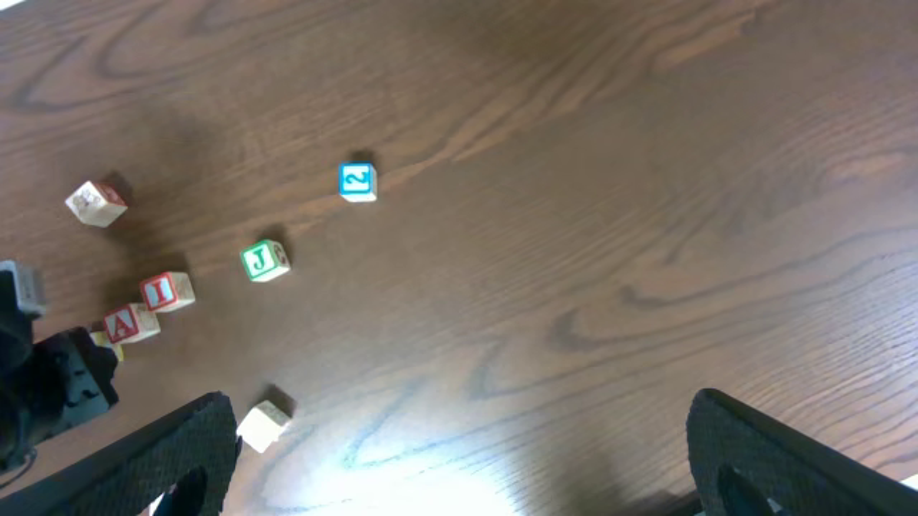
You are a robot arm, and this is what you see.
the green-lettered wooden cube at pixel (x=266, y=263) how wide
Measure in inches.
1.5 in
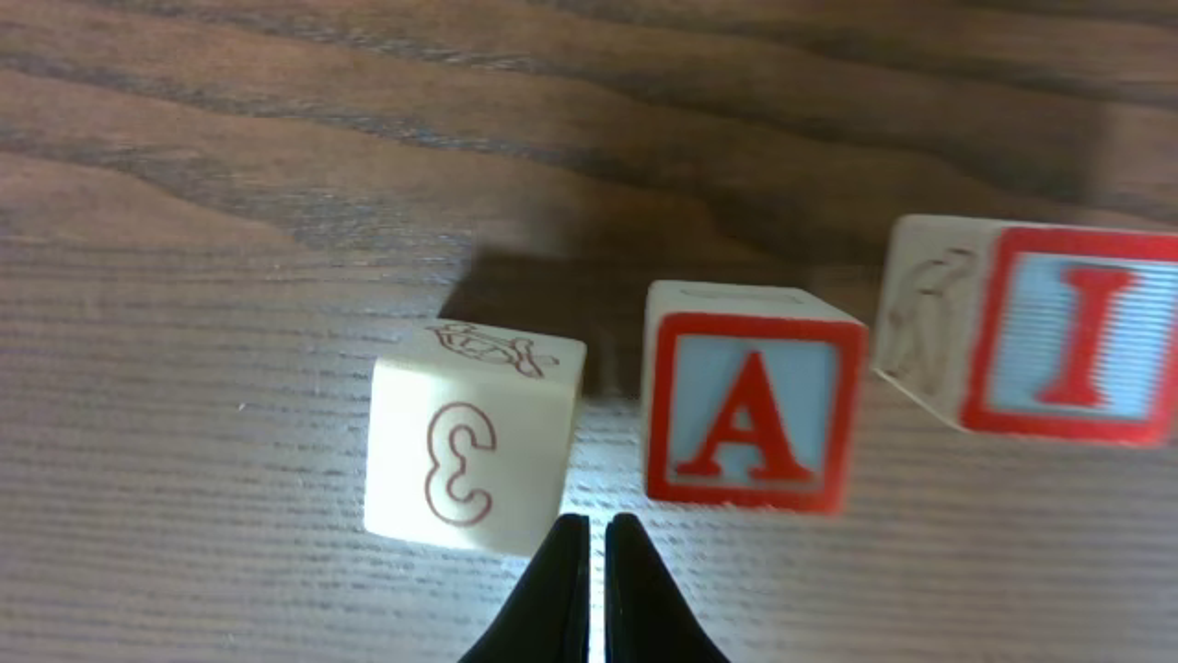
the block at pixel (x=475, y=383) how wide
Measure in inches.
1.2 in
